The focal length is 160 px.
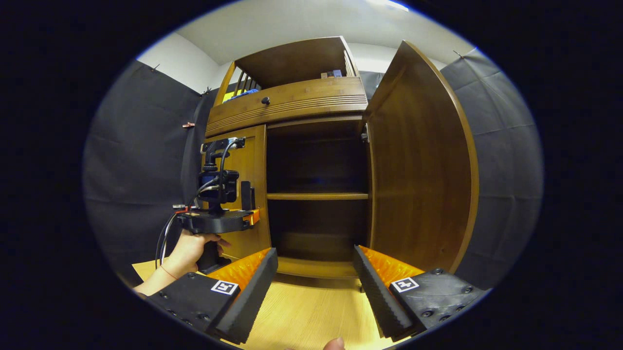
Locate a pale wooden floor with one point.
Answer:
(302,315)

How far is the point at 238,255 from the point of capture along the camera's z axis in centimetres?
42.6

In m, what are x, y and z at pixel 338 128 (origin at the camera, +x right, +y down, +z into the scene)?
(0.077, -0.173, 0.441)

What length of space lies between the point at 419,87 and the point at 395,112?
7.5cm

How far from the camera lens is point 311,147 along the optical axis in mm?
693

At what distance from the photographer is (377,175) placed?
11.59 inches

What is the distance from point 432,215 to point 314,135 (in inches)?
19.14

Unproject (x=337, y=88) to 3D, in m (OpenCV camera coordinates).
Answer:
(0.068, -0.286, 0.362)

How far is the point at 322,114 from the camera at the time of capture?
1.228ft

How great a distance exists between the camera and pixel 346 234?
67.9 cm

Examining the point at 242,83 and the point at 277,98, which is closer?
the point at 277,98

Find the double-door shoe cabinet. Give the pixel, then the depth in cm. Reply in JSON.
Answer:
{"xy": [292, 105], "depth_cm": 38.5}

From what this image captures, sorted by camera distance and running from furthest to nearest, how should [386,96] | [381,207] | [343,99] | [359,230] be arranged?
1. [359,230]
2. [343,99]
3. [381,207]
4. [386,96]

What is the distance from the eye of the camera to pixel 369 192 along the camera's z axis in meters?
0.35

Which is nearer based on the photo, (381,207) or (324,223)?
(381,207)

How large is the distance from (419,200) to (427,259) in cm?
7.7

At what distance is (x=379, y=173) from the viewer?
281 millimetres

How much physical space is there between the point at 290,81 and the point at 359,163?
701 millimetres

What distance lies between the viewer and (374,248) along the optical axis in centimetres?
29.6

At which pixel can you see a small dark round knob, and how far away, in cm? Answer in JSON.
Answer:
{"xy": [265, 100], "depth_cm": 38.2}
